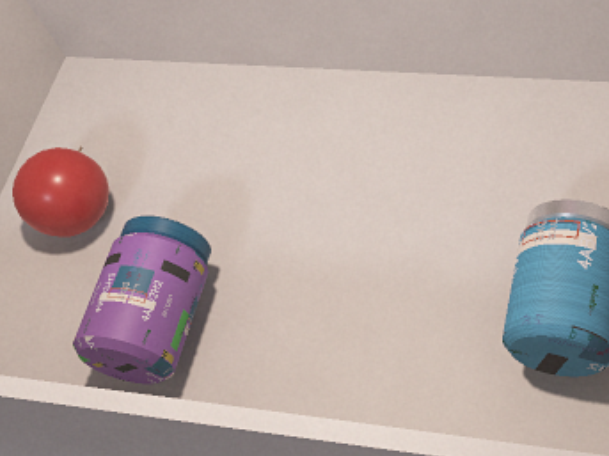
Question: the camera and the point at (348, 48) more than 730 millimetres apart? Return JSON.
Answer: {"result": true}

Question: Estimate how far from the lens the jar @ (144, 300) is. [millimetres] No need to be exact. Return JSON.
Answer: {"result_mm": 839}

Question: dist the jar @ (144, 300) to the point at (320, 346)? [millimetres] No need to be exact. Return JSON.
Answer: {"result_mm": 135}

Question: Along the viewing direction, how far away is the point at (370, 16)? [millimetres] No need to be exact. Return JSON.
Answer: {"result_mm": 918}

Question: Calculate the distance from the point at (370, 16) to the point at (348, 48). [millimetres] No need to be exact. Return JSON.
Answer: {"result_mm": 53}

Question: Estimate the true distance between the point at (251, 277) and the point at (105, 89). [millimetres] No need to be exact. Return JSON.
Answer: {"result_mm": 268}

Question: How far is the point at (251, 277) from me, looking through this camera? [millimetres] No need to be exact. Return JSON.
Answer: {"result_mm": 910}

